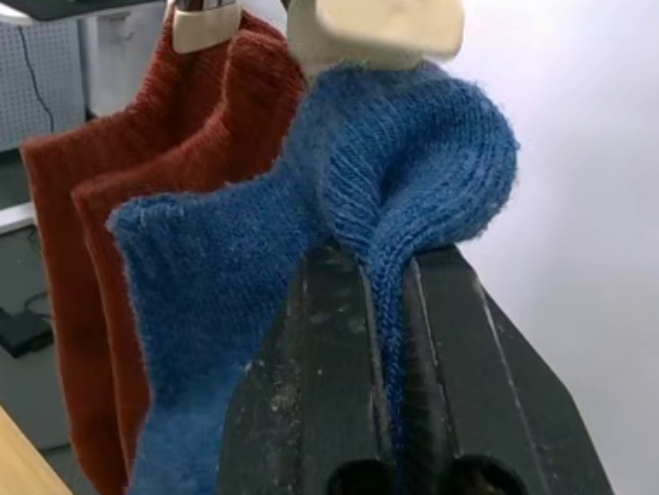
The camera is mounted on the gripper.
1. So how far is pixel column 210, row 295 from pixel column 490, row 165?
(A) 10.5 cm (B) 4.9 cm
B
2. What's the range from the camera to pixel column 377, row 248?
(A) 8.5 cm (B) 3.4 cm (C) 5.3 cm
A
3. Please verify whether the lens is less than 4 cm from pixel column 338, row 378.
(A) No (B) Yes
A
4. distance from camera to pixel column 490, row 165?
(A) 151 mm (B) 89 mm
B
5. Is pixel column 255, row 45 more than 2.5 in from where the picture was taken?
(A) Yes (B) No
A
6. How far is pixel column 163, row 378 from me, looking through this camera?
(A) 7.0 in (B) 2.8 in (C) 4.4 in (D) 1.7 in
C
